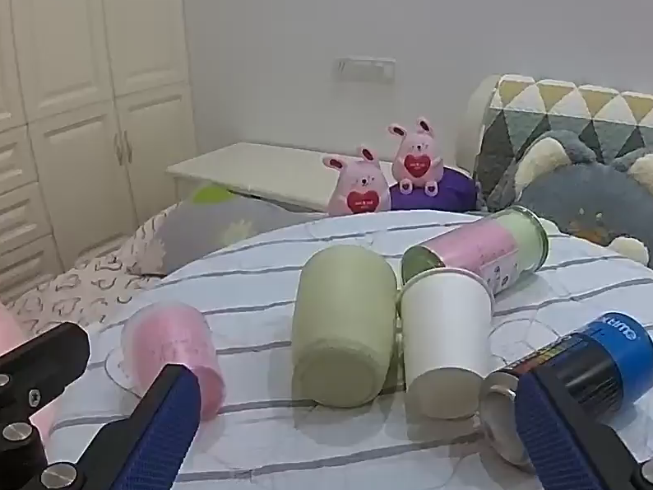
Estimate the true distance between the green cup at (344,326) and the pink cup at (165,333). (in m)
0.121

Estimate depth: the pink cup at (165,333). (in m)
0.322

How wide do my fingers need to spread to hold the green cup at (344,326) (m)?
0.070

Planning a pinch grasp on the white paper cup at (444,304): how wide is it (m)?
0.056

